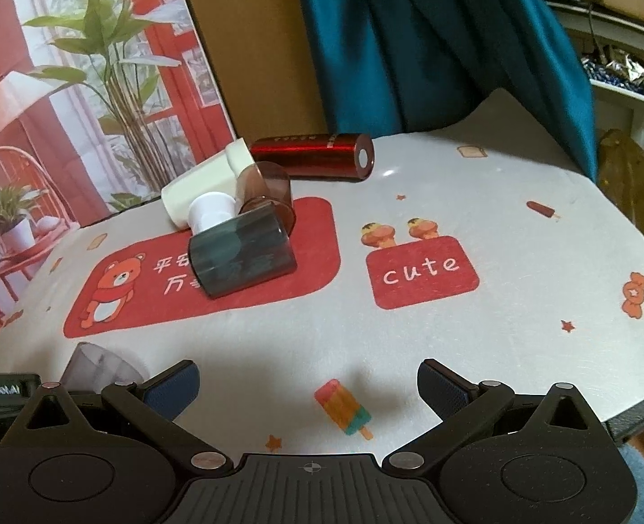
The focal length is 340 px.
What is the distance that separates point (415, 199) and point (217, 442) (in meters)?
0.32

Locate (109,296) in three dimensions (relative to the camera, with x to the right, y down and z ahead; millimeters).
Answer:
(-273, 41, 371)

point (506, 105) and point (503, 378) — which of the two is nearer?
point (503, 378)

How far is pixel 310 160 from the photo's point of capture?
42.9 cm

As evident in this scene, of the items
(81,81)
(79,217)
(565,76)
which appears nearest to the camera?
(565,76)

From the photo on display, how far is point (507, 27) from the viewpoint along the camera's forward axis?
0.892ft

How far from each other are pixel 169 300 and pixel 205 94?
0.53m

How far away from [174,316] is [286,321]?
0.410 feet

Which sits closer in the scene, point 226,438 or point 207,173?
point 226,438

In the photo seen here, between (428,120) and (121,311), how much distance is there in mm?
535

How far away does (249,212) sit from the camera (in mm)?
302

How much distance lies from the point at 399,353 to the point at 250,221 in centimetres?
16.9

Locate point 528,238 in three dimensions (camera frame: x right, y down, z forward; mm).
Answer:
(202, -26, 285)

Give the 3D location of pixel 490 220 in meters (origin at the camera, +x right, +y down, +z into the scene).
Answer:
(0.174, -0.044, 0.315)

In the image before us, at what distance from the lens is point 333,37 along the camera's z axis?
1.347 ft

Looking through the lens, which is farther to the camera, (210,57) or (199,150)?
(199,150)

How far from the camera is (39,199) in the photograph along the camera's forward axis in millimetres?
646

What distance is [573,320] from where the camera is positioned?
207mm

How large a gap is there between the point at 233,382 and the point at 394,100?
476 mm

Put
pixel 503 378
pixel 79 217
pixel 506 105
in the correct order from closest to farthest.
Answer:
pixel 503 378, pixel 506 105, pixel 79 217

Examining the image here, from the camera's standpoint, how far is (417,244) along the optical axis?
0.31 meters

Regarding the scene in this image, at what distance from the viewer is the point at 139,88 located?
1.940ft

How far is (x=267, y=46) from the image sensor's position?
0.50 metres
